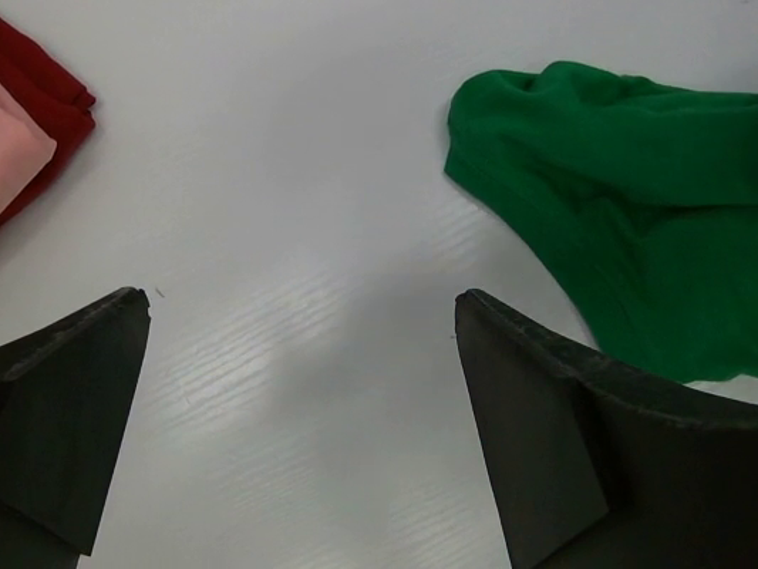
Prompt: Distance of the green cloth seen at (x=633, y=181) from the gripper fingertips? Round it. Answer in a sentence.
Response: The fingertips are 18 cm from the green cloth.

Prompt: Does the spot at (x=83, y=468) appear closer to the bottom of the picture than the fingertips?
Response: Yes.

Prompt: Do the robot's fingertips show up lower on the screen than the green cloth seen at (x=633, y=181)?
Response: Yes.

